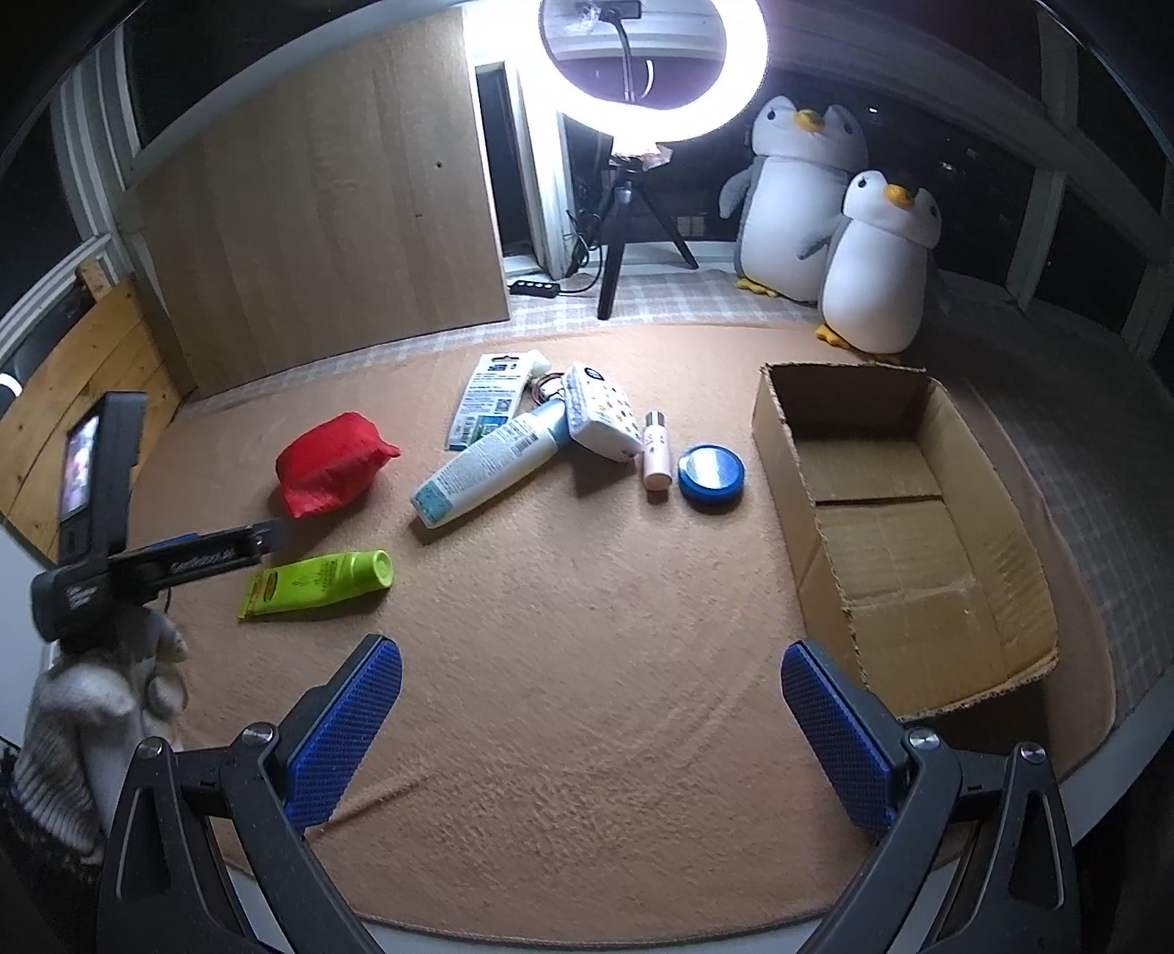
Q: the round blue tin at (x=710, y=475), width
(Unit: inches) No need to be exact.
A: 2 inches
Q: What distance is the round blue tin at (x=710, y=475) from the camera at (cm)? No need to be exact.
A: 32 centimetres
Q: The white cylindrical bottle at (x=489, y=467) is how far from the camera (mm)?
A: 332 millimetres
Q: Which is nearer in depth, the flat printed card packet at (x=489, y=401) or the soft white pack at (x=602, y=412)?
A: The soft white pack
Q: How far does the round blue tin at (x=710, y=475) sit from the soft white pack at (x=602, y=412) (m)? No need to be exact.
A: 0.09 metres
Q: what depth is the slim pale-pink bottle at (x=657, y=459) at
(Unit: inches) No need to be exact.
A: 13 inches
